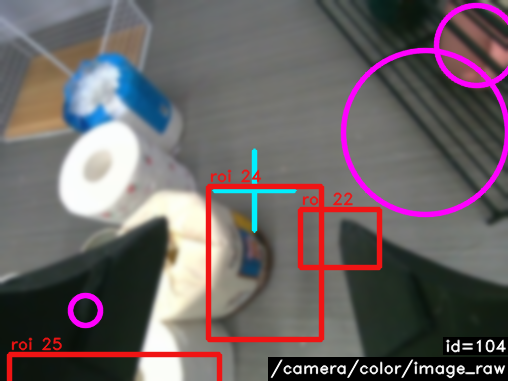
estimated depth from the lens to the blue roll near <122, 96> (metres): 0.366
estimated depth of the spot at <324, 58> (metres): 0.419
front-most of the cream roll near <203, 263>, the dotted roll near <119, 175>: cream roll
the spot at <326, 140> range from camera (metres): 0.380
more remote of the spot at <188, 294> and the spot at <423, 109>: spot at <423, 109>
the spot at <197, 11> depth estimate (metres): 0.540
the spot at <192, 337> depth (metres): 0.283
